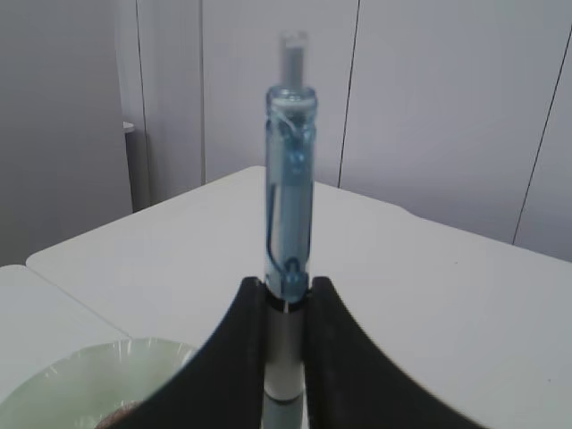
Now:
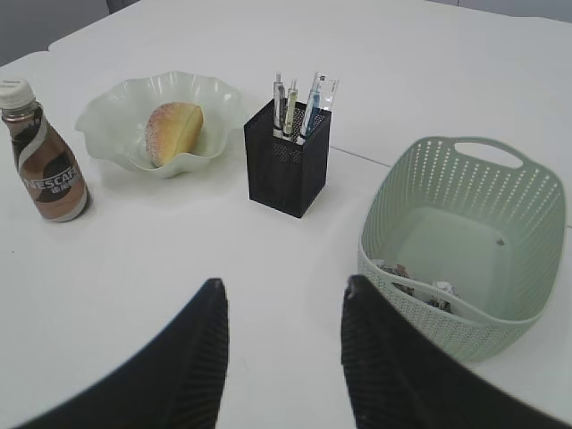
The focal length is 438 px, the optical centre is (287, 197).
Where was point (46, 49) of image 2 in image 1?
[24, 263]
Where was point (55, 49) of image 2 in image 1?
[32, 264]
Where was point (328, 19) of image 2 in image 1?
[361, 248]
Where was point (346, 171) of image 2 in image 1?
out of view
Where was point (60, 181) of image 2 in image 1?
out of view
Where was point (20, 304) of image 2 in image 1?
out of view
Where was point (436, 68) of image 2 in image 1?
[511, 341]
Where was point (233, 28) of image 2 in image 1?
[249, 251]
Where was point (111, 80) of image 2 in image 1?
[79, 322]
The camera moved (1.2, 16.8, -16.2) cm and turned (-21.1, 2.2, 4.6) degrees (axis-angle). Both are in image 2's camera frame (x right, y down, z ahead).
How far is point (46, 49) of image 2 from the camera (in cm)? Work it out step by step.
In image 1: (24, 263)
Lens distortion: small
With the camera's turn undone = (24, 263) rotated by (21.1, -2.2, -4.6) degrees = (-1, 122)
Parallax in y = 122 - 49 = 73 px
Pixels from centre = 122 - 197 = -75 px
Depth = (focal length * move down - pixels from centre * move ahead) / parallax = (438 * 16.8 - (-75) * (-16.2)) / 73 = (7358.4 - 1215) / 73 = 6143.4 / 73 = 84.2 cm
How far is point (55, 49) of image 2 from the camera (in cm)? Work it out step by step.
In image 1: (32, 264)
Lens distortion: small
With the camera's turn undone = (32, 264) rotated by (21.1, -2.2, -4.6) degrees = (8, 122)
Parallax in y = 122 - 49 = 73 px
Pixels from centre = 122 - 197 = -75 px
Depth = (focal length * move down - pixels from centre * move ahead) / parallax = (438 * 16.8 - (-75) * (-16.2)) / 73 = (7358.4 - 1215) / 73 = 6143.4 / 73 = 84.2 cm
